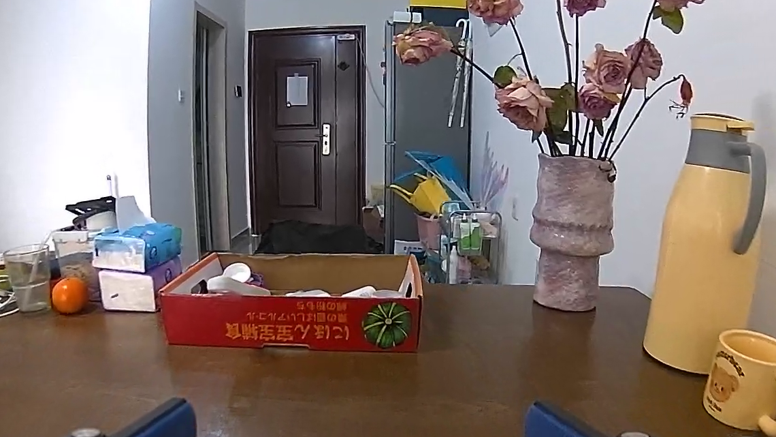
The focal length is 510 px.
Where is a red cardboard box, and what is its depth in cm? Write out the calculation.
Position in the image: (196, 320)
Opposite edges: (160, 300), (421, 304)
Span in pixels = sqrt((421 - 160)^2 + (304 - 300)^2) = 261 px
Actual span: about 32.5 cm
Depth = focal length * actual span / span in pixels = 510 * 32.5 / 261 = 63.5 cm
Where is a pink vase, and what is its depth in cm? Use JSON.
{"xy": [574, 212], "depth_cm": 70.2}
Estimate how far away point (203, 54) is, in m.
3.82
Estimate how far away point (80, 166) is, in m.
2.82
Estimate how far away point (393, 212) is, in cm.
336.4
